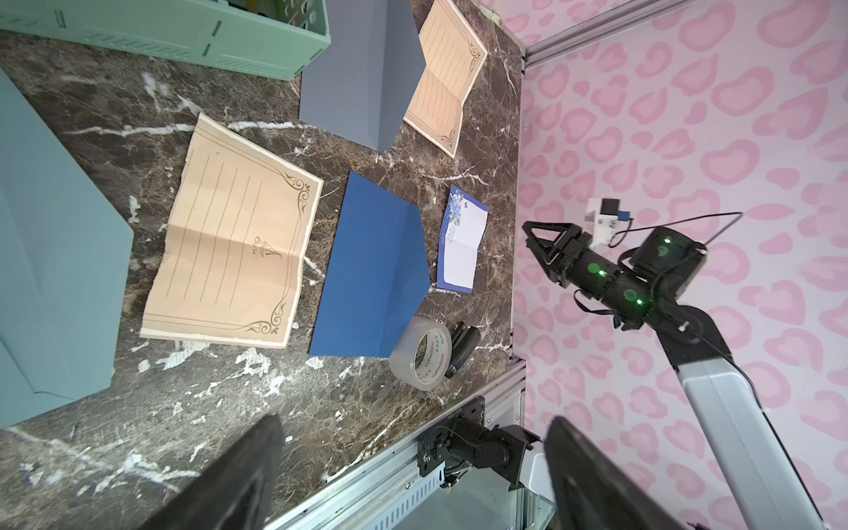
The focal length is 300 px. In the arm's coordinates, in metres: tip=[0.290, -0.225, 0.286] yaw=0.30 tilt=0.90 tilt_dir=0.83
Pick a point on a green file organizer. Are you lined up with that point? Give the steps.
Green file organizer: pixel (266, 43)
Where the gripper would land if lowered straight down: (205, 312)
Offset right in the image ≈ 0.038 m
Offset up in the image ≈ 0.212 m
Image right, in the arm's axes = (cos(yaw), sin(yaw)) = (cos(0.30), sin(0.30)) = (0.955, 0.296)
Image up, in the arm's axes = (-sin(yaw), cos(yaw)) = (-0.296, 0.955)
Move = offset right × image right + offset up × image up = 0.038 × (0.955, 0.296) + 0.212 × (-0.296, 0.955) = (-0.026, 0.214) m
New position = tip + move = (0.290, -0.225) + (-0.026, 0.214) = (0.264, -0.011) m
Length of the move = √((-0.026)² + 0.214²) = 0.216 m
Lined up (within 0.02 m)? 0.216 ≥ 0.02, so no
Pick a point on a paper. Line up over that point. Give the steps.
Paper: pixel (225, 293)
Where the gripper would land if lowered straight down: (205, 312)
Offset right in the image ≈ 0.017 m
Offset up in the image ≈ 0.014 m
Image right, in the arm's axes = (cos(yaw), sin(yaw)) = (cos(0.30), sin(0.30)) = (0.955, 0.296)
Image up, in the arm's axes = (-sin(yaw), cos(yaw)) = (-0.296, 0.955)
Move = offset right × image right + offset up × image up = 0.017 × (0.955, 0.296) + 0.014 × (-0.296, 0.955) = (0.012, 0.018) m
New position = tip + move = (0.290, -0.225) + (0.012, 0.018) = (0.302, -0.207) m
Length of the move = √(0.012² + 0.018²) = 0.022 m
Lined up before the move (within 0.02 m)? 0.022 ≥ 0.02, so no
